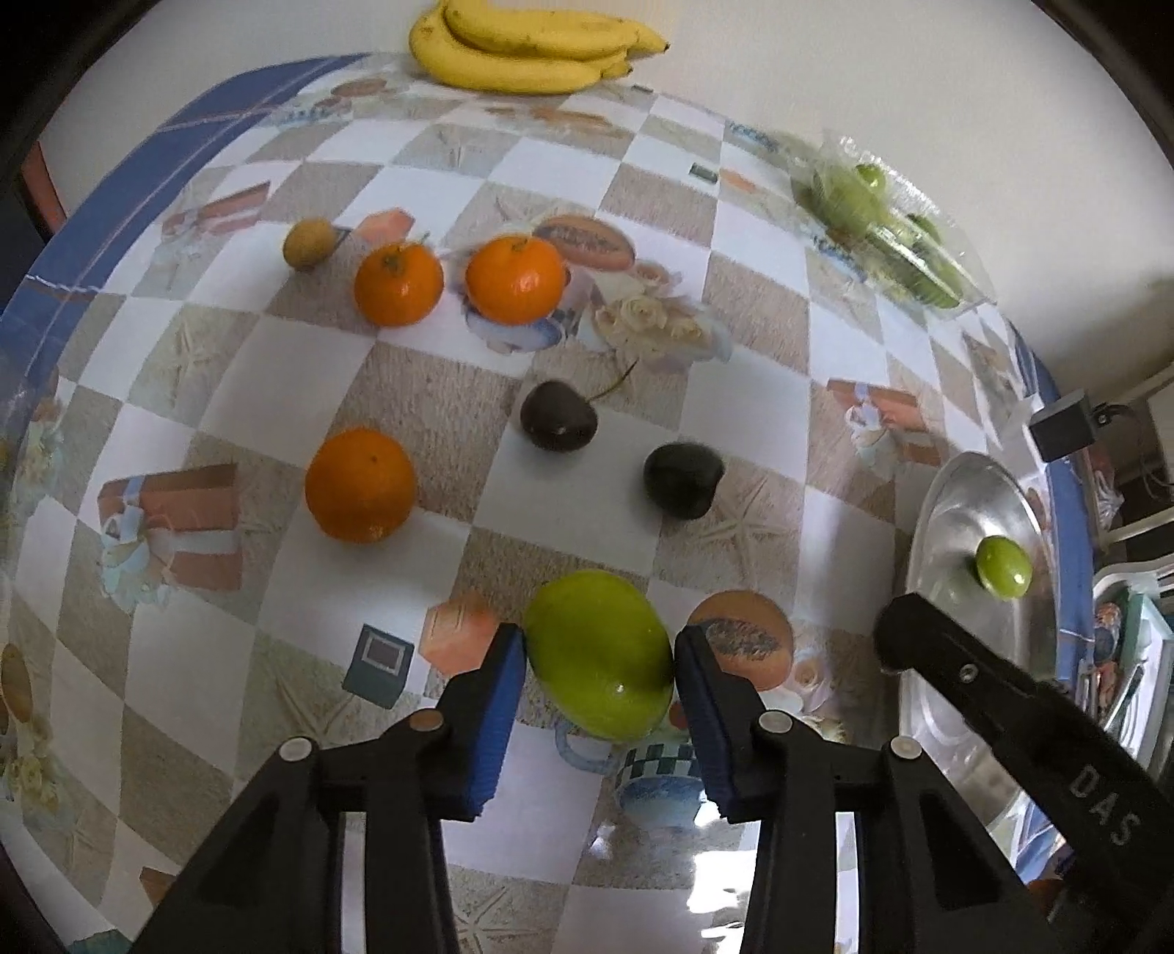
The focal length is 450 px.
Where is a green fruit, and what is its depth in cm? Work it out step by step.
Position in the image: (596, 641)
Edge pixels: (545, 690), (660, 621)
Apparent size = √((660 - 545)² + (690 - 621)²) = 134 px
Physical size ≈ 3.5 cm
Depth = focal length × physical size / apparent size = 450 × 3.5 / 134 = 11.8 cm
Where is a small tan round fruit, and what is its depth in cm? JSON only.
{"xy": [312, 240], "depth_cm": 14.6}
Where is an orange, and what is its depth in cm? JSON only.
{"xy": [360, 478], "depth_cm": 12.0}
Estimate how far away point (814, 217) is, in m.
0.264
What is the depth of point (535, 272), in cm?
15.2
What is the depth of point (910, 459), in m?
0.218
